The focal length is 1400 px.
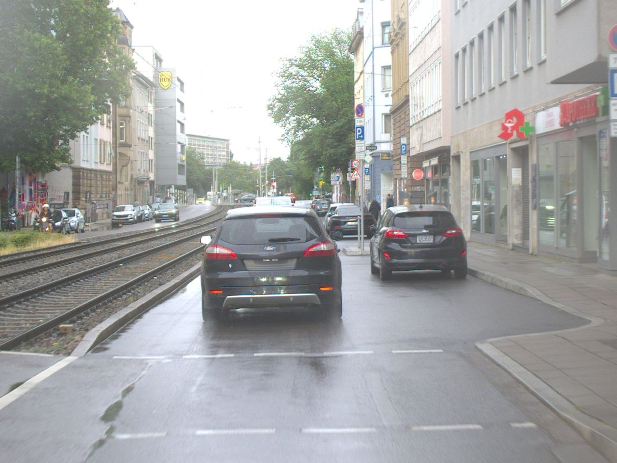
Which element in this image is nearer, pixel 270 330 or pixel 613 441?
pixel 613 441

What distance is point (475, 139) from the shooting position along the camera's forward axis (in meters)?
47.8

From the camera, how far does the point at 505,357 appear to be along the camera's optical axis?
12.9m

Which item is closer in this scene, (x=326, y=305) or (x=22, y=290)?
(x=326, y=305)

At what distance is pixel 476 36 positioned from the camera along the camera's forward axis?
1876 inches

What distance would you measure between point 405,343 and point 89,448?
21.0ft

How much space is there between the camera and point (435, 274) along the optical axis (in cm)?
2773

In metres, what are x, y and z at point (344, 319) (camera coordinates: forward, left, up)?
(17.15, -0.44, -1.07)

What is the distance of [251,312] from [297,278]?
28.1 inches

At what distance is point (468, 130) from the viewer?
50.1 m

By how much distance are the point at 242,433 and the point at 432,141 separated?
166 feet

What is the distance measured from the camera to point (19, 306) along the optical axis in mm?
21887

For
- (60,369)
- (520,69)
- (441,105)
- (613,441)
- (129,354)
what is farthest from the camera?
(441,105)

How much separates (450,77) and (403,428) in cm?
4432

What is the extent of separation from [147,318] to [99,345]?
2388mm

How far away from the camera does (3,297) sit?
23.6m

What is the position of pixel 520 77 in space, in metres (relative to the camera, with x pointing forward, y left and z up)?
(38.05, -5.78, 4.15)

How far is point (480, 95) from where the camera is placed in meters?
47.5

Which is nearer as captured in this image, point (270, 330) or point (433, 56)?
point (270, 330)

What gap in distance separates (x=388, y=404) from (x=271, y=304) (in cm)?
714

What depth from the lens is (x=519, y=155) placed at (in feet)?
137

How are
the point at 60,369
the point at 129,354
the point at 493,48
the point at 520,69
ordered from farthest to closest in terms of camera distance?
1. the point at 493,48
2. the point at 520,69
3. the point at 129,354
4. the point at 60,369

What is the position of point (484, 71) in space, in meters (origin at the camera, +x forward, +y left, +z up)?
(45.68, -5.77, 5.18)
